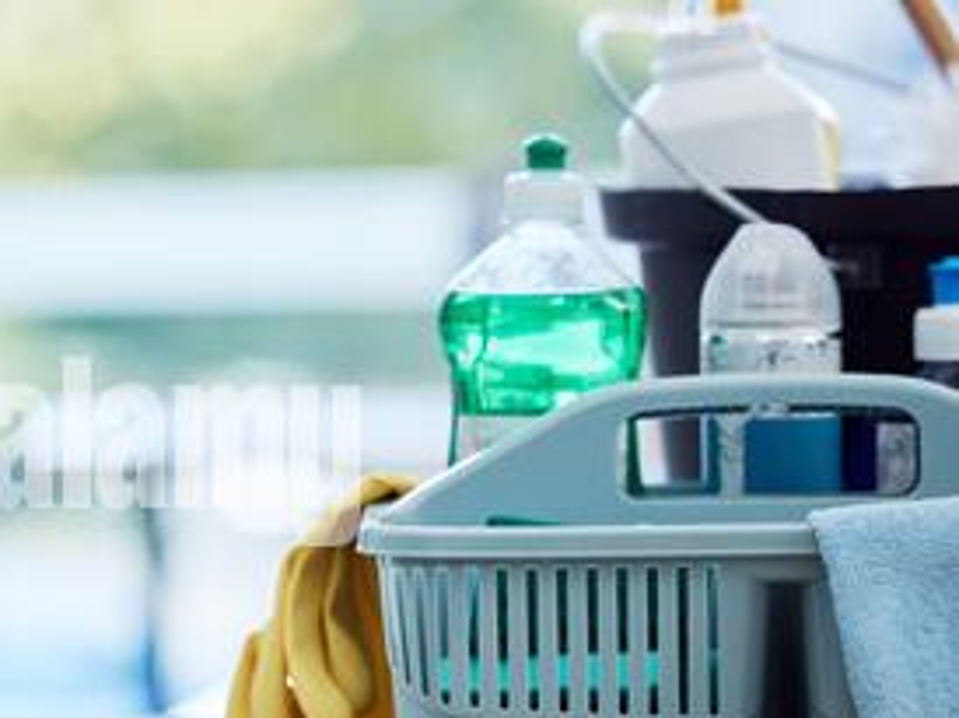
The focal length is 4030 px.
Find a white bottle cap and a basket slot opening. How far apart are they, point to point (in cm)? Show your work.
White bottle cap: pixel (771, 281), depth ≈ 186.2 cm
Basket slot opening: pixel (715, 646), depth ≈ 175.1 cm
Offset across the image ≈ 16.9 cm
Depth offset = 186.2 − 175.1 = 11.1 cm
Distance = √(offset across the image² + depth offset²) = √(16.9² + 11.1²) = 20.2 cm
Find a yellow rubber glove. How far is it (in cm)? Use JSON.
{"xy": [320, 691], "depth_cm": 187.4}
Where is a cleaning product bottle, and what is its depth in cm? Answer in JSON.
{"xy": [537, 309], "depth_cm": 198.6}
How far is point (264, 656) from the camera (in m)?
1.905
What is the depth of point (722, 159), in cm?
202.5
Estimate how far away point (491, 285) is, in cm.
198.3
